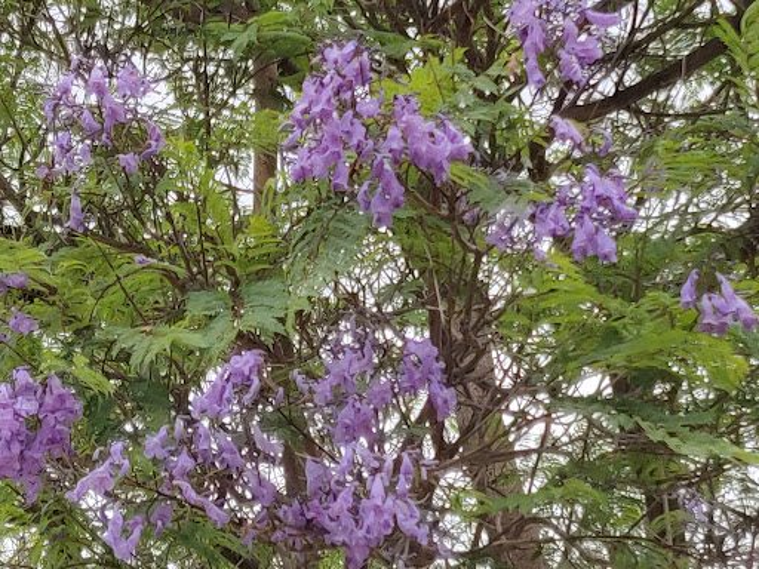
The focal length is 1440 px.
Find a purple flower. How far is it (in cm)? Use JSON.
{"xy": [117, 535], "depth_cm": 126.5}
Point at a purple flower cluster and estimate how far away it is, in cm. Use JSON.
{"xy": [365, 134], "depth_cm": 119.6}
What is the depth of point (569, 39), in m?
1.276
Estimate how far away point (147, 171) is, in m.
1.476
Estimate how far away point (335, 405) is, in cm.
134.0
